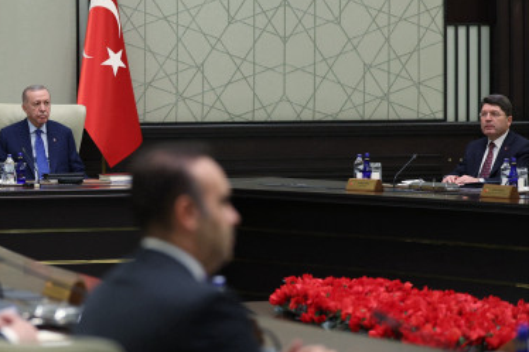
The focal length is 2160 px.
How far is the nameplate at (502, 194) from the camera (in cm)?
1109.4
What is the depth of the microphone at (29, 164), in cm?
1337.5
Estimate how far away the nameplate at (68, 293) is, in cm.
543.4
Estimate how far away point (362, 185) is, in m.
12.164
